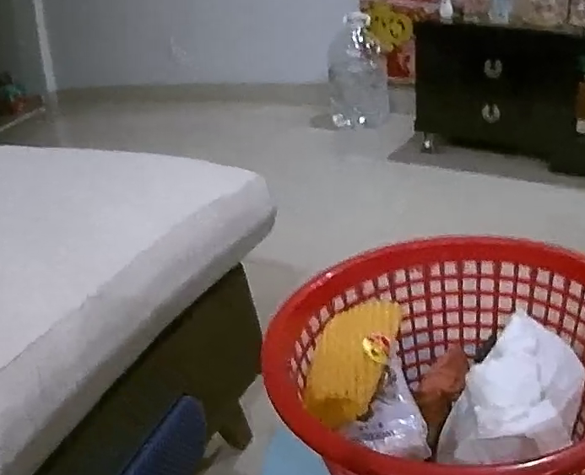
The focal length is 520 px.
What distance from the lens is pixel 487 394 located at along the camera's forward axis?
0.265 m

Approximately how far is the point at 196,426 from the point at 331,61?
6.342 ft

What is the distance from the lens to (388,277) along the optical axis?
34.3cm

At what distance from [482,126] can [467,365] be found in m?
1.347

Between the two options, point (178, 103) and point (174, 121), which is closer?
point (174, 121)

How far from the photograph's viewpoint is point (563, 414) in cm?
24.9

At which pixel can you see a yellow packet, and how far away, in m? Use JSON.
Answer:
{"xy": [346, 373], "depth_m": 0.253}

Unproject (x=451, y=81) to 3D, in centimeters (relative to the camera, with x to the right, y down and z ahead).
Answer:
(46.4, -47.8, 148.0)

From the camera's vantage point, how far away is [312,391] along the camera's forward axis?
25.6 cm

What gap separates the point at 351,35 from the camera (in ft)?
6.081

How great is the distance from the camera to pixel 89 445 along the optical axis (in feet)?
1.389

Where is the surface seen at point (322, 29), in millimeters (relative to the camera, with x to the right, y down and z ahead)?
(100, -886, 2118)

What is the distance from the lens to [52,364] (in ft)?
1.182

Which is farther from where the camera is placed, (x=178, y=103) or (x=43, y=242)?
(x=178, y=103)

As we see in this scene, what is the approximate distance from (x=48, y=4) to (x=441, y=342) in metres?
3.592

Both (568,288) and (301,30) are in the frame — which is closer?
(568,288)

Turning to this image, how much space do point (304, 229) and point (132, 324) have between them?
94.1 cm

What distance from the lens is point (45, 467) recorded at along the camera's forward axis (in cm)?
37.5
